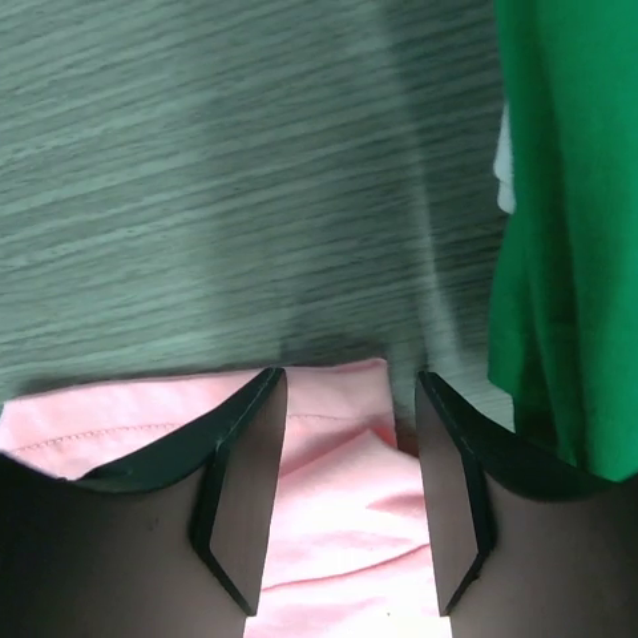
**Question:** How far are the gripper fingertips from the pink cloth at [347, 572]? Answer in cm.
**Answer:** 8.2

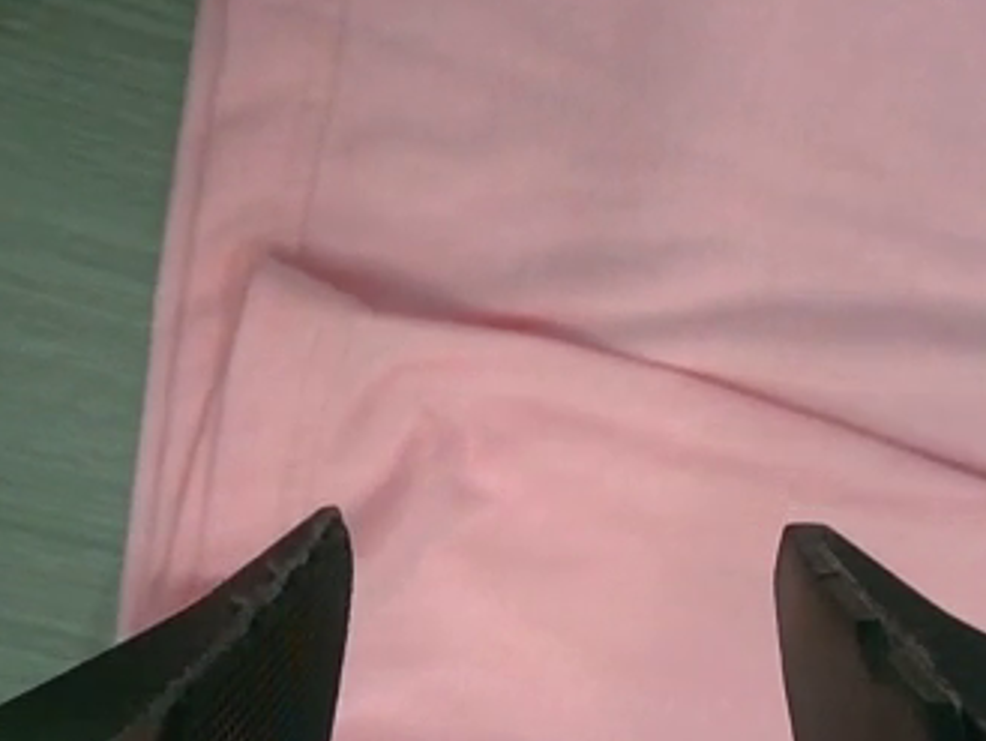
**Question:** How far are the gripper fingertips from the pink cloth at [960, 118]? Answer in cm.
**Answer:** 16.5

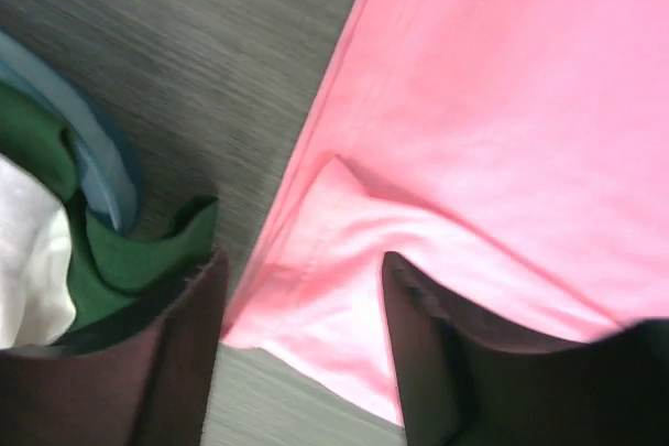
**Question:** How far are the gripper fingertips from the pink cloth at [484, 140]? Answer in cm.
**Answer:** 11.8

